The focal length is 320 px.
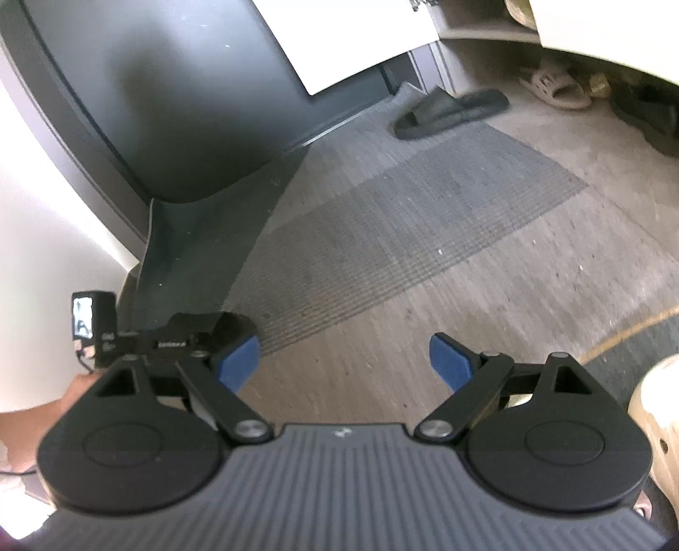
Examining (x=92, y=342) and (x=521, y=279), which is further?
(x=521, y=279)

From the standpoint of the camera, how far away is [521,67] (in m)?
0.65

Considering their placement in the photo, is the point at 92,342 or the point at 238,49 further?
the point at 238,49

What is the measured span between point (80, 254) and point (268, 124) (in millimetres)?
675

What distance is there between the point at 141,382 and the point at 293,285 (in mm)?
470

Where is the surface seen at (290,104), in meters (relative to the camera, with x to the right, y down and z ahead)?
(-0.163, -0.522, 0.822)

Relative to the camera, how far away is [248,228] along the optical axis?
2.521 ft

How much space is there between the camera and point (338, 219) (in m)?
0.61

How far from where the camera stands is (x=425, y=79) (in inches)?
26.92

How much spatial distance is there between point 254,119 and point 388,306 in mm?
732

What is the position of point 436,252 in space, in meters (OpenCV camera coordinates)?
(0.132, -0.040, 0.445)

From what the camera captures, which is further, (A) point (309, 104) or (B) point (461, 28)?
(A) point (309, 104)

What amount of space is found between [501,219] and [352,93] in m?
0.67

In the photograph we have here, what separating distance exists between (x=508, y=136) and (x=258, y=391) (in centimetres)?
68.6

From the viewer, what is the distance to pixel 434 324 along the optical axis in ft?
1.21

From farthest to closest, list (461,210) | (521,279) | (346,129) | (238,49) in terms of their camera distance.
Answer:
(346,129) → (238,49) → (461,210) → (521,279)

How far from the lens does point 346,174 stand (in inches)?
28.87

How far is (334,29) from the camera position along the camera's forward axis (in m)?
0.56

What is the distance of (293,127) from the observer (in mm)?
871

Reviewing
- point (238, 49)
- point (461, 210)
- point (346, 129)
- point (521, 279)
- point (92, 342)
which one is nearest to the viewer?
point (92, 342)

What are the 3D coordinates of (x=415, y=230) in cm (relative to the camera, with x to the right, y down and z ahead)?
(11.2, -7.9, 49.5)

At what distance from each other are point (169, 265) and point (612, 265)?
101.0cm

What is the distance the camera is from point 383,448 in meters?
0.06
